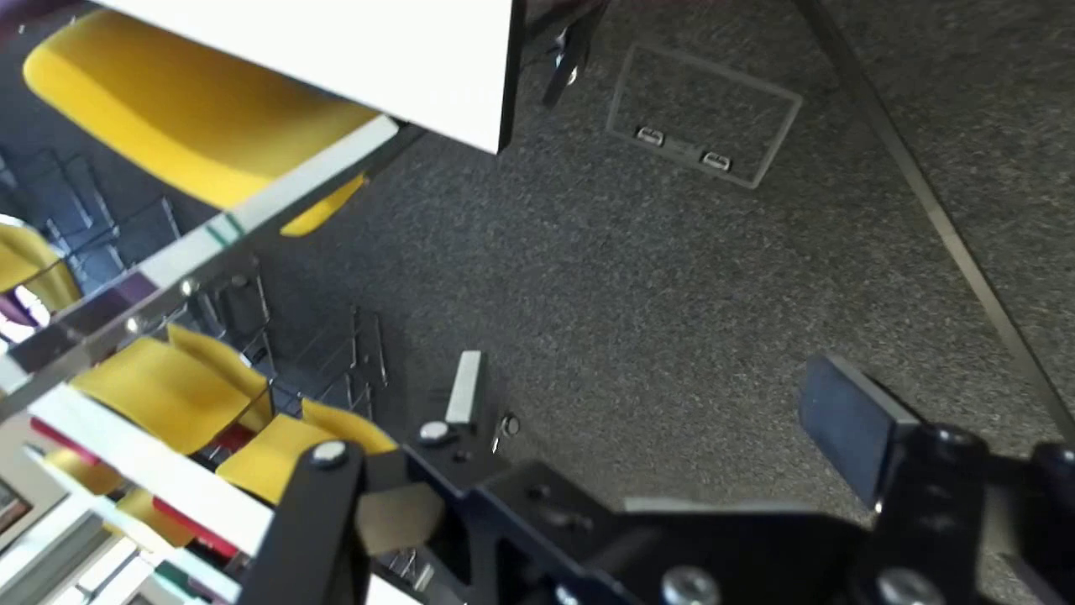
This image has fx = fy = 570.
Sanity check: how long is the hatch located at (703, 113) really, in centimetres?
about 35.4 centimetres

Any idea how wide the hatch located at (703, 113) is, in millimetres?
about 208 millimetres

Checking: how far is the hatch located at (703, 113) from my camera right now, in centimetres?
about 115.6 centimetres

